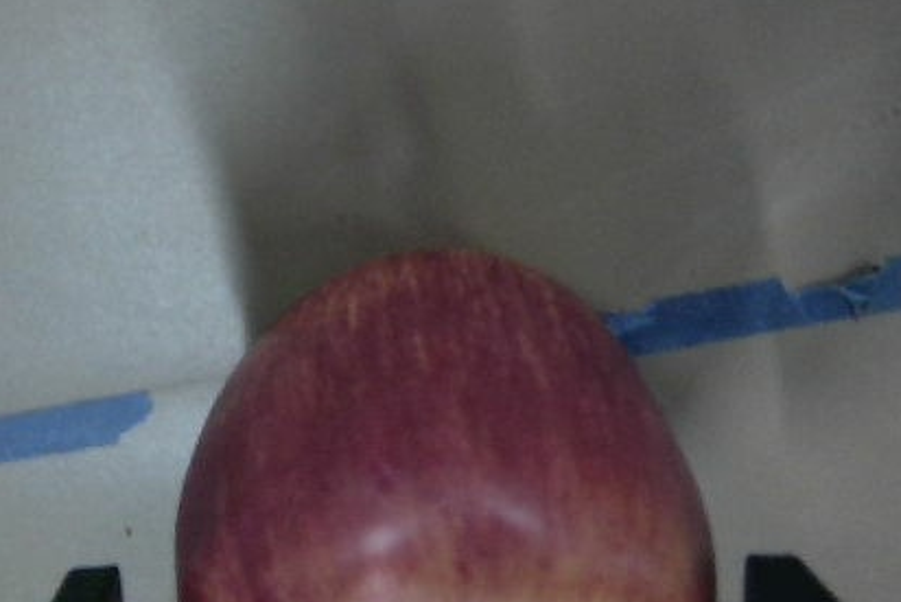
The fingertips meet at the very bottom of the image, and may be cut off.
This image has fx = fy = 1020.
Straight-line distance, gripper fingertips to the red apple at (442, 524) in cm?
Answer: around 5.1 cm
